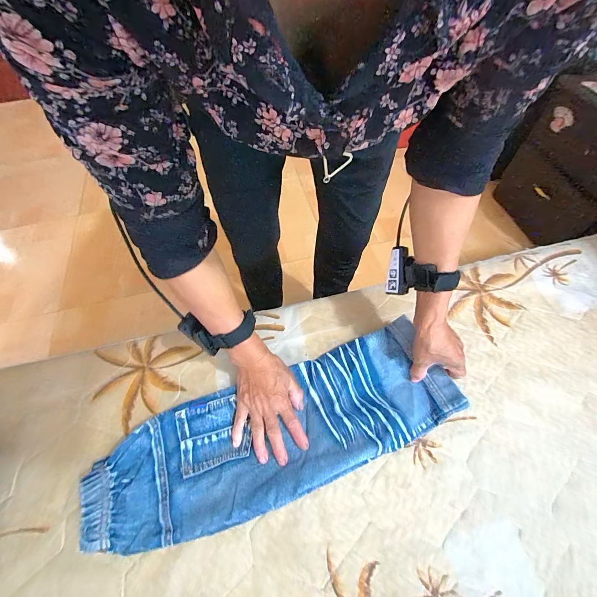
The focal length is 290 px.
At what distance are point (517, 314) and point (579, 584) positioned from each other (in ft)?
1.196

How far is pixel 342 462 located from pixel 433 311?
0.762ft

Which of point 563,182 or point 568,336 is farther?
point 563,182

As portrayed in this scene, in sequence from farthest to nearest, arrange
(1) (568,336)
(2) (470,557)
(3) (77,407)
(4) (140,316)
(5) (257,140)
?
(4) (140,316)
(1) (568,336)
(3) (77,407)
(2) (470,557)
(5) (257,140)

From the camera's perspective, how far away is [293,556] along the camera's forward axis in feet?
1.203

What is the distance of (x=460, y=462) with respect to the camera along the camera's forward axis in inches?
16.24

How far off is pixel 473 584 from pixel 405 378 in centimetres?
24.6

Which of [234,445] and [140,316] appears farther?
[140,316]

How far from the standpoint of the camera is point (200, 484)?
1.275 feet

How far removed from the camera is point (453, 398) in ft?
1.415

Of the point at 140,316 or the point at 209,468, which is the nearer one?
the point at 209,468

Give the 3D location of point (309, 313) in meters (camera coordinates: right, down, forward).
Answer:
(0.019, 0.027, 0.527)

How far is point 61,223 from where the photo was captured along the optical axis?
1.371 metres

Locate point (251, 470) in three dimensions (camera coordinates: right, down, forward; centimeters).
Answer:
(-6.4, 23.7, 40.5)

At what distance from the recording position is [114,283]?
45.30 inches

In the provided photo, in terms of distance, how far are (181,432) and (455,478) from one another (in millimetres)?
384

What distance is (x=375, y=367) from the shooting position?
46.1 centimetres

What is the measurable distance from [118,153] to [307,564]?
18.77 inches

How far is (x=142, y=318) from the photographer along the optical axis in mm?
1094

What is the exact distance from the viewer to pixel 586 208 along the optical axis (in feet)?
3.694

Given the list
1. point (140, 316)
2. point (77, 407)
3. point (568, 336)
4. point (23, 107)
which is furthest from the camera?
point (23, 107)

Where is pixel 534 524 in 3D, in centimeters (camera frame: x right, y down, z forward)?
(30.2, 28.9, 37.6)

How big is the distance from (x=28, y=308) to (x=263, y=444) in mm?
1228
